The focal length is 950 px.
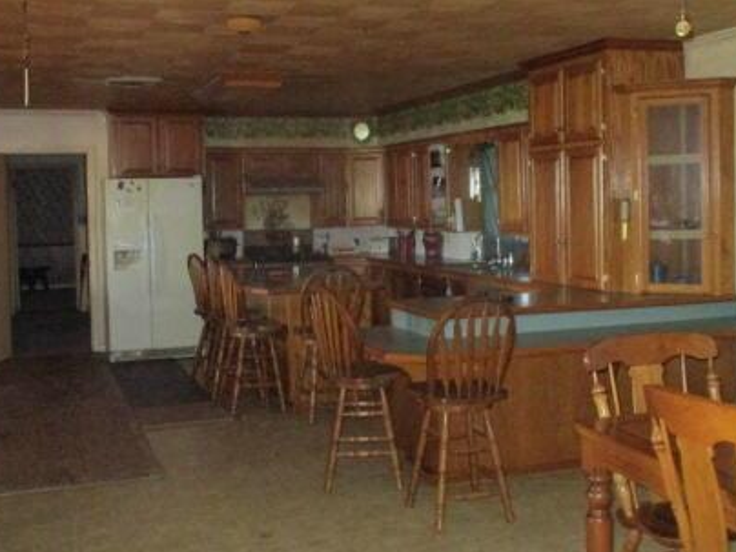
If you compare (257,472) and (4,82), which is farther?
(4,82)

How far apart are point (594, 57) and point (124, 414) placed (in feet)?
12.2

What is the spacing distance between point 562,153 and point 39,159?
9142mm

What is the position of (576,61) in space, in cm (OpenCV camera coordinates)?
(126, -130, 563)

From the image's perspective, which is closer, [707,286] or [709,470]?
[709,470]

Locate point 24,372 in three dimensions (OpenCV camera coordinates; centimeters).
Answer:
(-280, 78, 781)

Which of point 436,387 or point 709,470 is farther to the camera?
point 436,387

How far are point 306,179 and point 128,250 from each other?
6.39 ft

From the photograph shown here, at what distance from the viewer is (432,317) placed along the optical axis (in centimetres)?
475

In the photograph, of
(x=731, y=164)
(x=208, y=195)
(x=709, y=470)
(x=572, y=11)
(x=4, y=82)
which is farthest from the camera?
(x=208, y=195)

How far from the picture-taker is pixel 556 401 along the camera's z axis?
188 inches

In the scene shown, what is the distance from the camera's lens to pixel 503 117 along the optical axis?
279 inches

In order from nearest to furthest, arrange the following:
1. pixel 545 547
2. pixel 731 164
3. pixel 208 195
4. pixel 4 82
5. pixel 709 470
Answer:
pixel 709 470 → pixel 545 547 → pixel 731 164 → pixel 4 82 → pixel 208 195

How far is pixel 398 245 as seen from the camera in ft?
29.9

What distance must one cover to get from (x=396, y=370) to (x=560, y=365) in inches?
33.9

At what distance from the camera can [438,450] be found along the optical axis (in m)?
4.61

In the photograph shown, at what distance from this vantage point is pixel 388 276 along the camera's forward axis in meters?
8.72

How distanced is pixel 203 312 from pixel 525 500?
3433mm

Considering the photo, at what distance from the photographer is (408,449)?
16.1 ft

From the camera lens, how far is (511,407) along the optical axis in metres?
4.70

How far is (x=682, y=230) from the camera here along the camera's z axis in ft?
17.8

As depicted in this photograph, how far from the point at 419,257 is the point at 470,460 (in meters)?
4.51

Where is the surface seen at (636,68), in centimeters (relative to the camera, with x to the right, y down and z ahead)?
(157, -121, 544)
